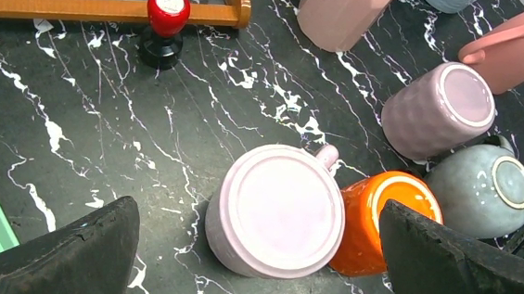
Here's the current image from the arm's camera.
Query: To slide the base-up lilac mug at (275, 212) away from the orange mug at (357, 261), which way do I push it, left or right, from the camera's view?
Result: Left.
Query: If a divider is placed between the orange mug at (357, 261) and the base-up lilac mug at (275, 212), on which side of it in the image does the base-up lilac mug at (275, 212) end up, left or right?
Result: Left.
